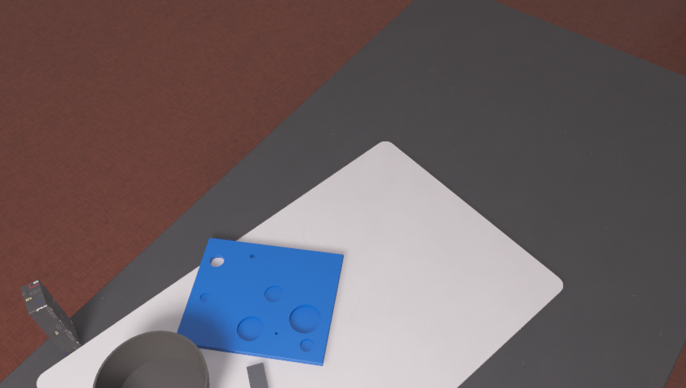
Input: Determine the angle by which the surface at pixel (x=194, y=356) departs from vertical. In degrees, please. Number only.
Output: 10
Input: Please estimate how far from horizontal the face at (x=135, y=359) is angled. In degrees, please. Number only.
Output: 77
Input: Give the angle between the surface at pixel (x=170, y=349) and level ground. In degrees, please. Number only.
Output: 77
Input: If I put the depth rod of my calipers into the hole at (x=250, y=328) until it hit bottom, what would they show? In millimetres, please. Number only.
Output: 6
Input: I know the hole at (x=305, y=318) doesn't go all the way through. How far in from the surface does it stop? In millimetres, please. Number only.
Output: 7
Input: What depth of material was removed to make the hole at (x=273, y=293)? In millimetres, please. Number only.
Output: 4
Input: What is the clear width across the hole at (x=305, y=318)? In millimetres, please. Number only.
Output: 44
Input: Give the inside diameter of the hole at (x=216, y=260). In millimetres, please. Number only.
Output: 21
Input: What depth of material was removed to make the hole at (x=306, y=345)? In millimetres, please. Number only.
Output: 4
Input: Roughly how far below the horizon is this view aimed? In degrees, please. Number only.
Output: 53
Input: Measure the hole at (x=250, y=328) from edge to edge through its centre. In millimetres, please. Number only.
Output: 37
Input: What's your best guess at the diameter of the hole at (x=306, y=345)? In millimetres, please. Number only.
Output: 19
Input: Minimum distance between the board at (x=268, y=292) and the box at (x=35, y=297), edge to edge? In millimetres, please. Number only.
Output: 130
